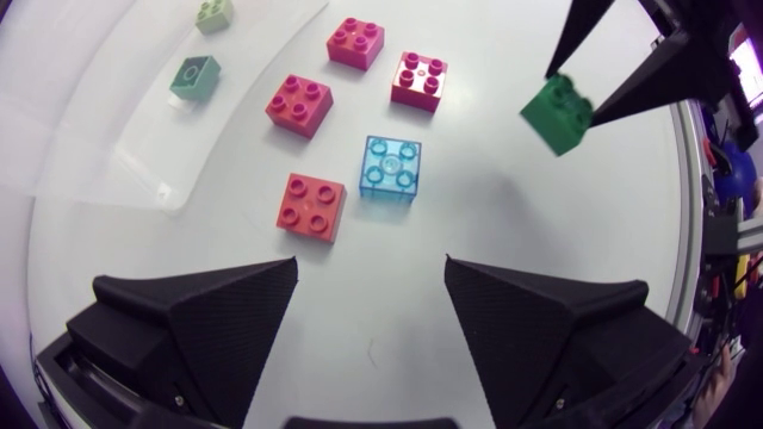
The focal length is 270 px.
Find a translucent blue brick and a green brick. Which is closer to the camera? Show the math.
Translucent blue brick: at (394, 155), depth ≈ 15.0 cm
Green brick: at (557, 113), depth ≈ 10.0 cm
Comparison: 10.0 < 15.0
Closer: green brick
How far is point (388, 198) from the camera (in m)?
0.159
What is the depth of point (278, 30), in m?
0.195
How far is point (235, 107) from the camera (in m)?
0.179
